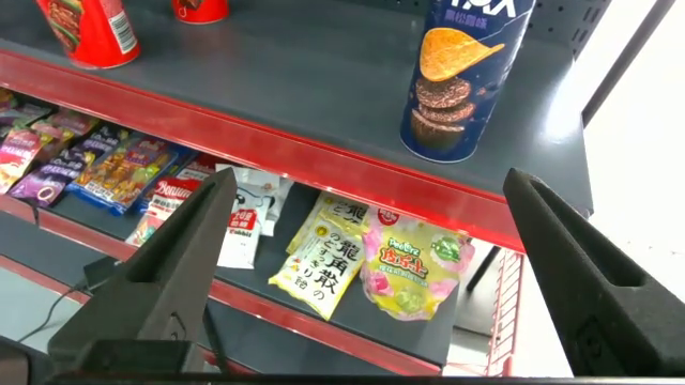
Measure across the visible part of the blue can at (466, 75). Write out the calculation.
Actual span ~ 5.7 cm
Edges: (418, 59), (501, 87)
Apparent span = sqrt((501 - 418)**2 + (87 - 59)**2) = 88 px
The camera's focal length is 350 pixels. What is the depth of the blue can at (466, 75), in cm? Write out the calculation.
Distance from the camera = focal length * actual span / apparent span = 350 * 5.7 / 88 = 22.7 cm
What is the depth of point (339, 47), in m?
0.408
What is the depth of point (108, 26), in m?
0.327
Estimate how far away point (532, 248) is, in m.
0.104
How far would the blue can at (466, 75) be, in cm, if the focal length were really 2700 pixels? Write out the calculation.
Distance from the camera = focal length * actual span / apparent span = 2700 * 5.7 / 88 = 174.9 cm
